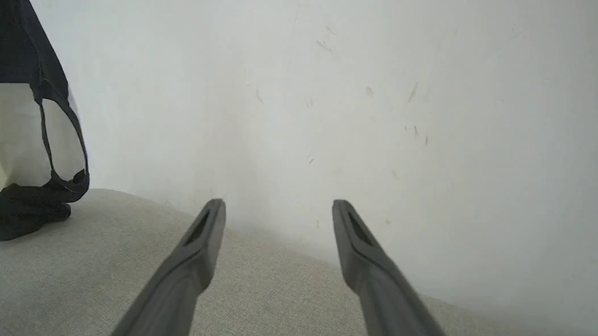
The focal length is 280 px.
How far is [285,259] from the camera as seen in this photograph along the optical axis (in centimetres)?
42.7

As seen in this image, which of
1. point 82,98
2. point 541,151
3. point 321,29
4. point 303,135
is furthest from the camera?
point 82,98

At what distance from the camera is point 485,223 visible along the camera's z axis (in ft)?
1.382

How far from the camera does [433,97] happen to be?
404 mm

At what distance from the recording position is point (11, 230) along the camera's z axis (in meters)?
0.372

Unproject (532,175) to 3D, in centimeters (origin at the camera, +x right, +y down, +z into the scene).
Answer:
(30.4, 1.0, 38.1)

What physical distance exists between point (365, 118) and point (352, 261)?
1.280 feet

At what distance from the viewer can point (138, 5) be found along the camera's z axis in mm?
574

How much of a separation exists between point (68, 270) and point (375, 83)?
48.7cm

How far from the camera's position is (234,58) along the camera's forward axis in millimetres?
518

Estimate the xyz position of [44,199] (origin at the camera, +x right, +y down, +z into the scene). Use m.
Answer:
(-0.406, 0.051, 0.415)

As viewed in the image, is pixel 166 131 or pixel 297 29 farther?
pixel 166 131

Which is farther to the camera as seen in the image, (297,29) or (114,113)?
(114,113)

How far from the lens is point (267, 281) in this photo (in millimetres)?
366

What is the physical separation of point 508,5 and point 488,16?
0.88 inches

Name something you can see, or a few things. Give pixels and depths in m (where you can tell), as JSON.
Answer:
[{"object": "garment", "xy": [3, 121]}, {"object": "scuffed pale wall", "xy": [373, 82], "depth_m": 0.431}]

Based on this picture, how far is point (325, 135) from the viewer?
48.7cm

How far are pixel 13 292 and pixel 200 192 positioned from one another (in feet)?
1.286
